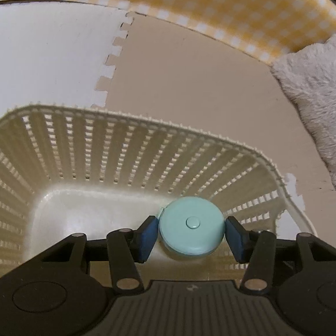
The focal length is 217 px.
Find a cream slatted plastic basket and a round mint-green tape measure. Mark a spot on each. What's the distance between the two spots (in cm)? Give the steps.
Cream slatted plastic basket: pixel (123, 145), depth ≈ 12.4 cm
Round mint-green tape measure: pixel (191, 230), depth ≈ 13.8 cm
Difference across the image ≈ 6.8 cm
Depth difference = 13.8 − 12.4 = 1.4 cm
Distance = √(difference across the image² + depth difference²) = √(6.8² + 1.4²) = 6.9 cm
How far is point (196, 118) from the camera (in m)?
0.27
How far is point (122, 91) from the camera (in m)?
0.23
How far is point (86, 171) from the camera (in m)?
0.15
